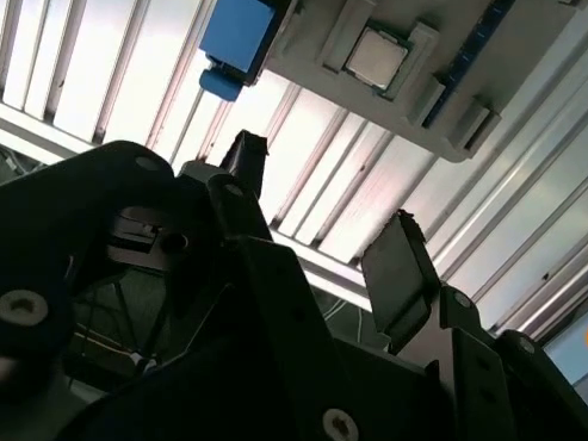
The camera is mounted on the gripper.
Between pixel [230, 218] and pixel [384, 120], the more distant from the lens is pixel [384, 120].
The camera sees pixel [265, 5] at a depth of 17 centimetres.
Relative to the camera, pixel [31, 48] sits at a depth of 34 centimetres.
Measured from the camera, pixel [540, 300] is 44 centimetres away.
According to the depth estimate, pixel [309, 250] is 42 centimetres from the camera.
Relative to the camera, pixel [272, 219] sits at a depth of 41 centimetres.
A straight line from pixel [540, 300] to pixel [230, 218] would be 42 centimetres long.
